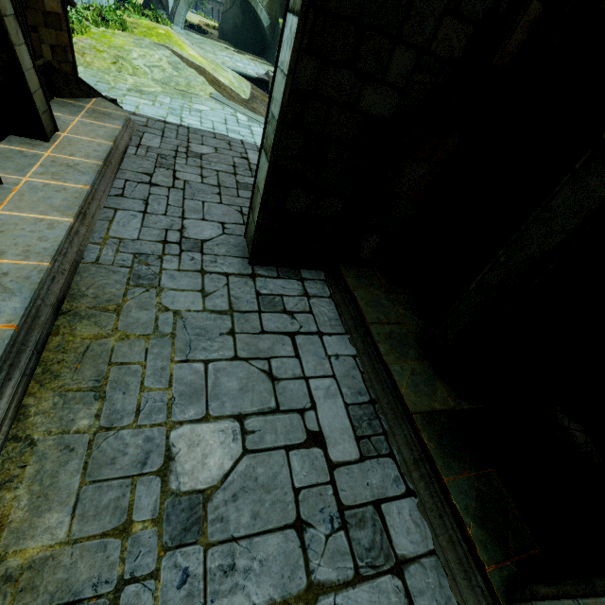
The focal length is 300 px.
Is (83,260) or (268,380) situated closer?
(268,380)

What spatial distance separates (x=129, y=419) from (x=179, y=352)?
0.99 meters

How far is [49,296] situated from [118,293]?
0.78 m

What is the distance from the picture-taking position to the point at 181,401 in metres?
3.61

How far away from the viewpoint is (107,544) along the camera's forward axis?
8.44 feet

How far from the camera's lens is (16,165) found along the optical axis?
543cm

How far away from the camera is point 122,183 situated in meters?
6.52

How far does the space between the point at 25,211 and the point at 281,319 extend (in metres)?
4.30

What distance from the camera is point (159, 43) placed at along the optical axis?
14492 mm

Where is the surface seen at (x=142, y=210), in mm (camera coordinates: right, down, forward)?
(-3211, -1847, 6062)

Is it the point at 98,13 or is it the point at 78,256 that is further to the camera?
the point at 98,13

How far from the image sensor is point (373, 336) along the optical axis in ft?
16.1

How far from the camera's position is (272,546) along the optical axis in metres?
2.88

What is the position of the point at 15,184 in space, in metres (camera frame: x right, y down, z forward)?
(-4.80, -1.97, 5.06)

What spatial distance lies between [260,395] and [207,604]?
76.5 inches

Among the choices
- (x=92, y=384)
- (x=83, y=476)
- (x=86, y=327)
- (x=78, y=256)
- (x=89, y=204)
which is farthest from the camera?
(x=89, y=204)

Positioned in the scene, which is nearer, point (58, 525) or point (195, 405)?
point (58, 525)

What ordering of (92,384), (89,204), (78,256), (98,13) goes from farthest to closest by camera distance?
(98,13)
(89,204)
(78,256)
(92,384)

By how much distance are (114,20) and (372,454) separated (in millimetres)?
20667

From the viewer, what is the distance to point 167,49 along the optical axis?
14281mm

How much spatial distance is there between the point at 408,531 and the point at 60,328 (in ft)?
15.6

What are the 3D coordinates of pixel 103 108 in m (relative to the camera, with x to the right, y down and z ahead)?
(-5.52, -5.39, 8.39)

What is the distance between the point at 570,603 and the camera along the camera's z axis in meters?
2.45
